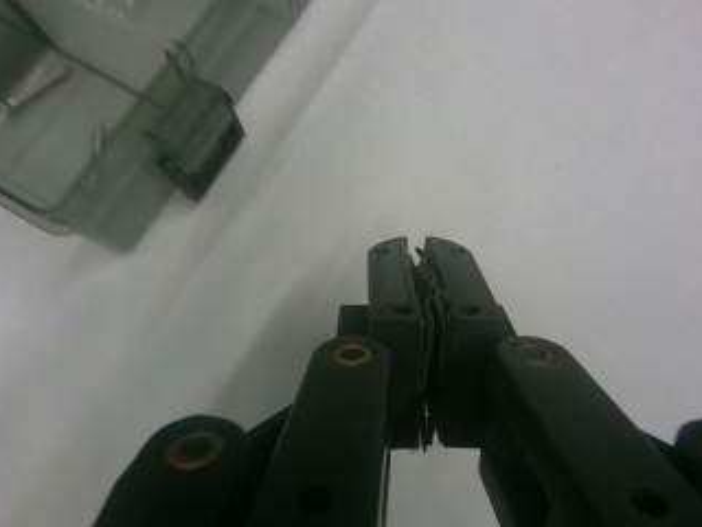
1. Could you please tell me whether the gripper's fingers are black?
Yes, they are
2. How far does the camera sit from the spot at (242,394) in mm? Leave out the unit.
138
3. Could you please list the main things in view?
Clear plastic box, small metal hardware, black gripper
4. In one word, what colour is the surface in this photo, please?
White
